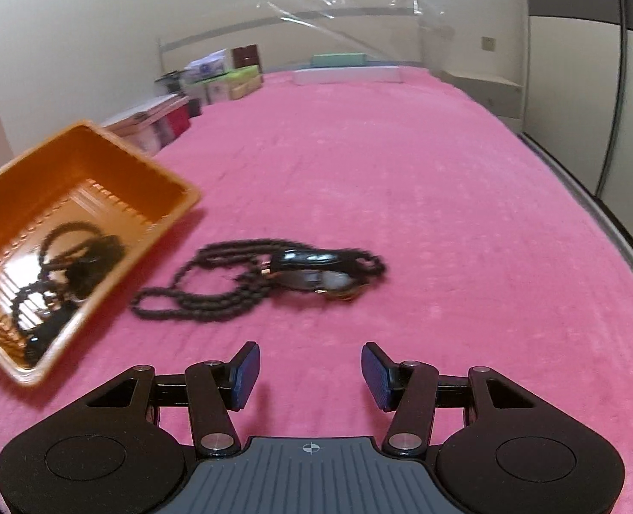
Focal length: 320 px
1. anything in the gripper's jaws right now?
No, the jaws are open and not holding anything.
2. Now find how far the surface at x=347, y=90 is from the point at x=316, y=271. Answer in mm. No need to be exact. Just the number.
778
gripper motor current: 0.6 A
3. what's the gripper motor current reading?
0.6 A
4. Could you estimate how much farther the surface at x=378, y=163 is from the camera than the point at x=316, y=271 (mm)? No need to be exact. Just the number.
180
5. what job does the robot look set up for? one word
Tidying
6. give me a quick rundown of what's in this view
A long surface with a pink cover has a dark braided, looped item with shiny black and metallic parts lying on it. An orange tray on the left has similar dark items in it. Some boxes and containers sit at the far end, and there are pale cabinet panels on the right.
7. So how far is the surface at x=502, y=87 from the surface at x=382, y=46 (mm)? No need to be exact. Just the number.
698
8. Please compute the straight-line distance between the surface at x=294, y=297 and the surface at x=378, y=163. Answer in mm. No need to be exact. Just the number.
254
